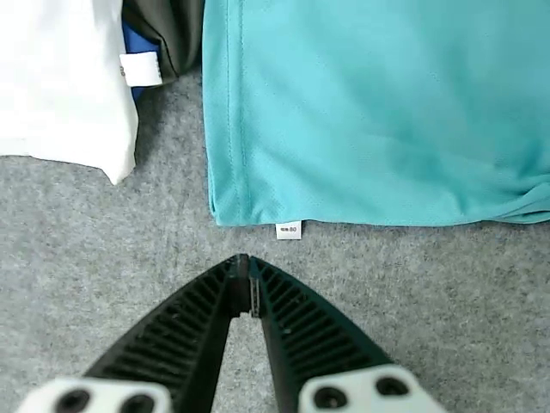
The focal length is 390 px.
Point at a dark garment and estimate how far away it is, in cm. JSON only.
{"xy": [162, 34], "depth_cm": 18.2}
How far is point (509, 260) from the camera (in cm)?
22.0
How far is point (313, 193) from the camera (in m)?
0.21
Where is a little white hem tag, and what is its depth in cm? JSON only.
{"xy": [287, 230], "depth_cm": 22.0}
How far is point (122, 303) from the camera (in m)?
0.23
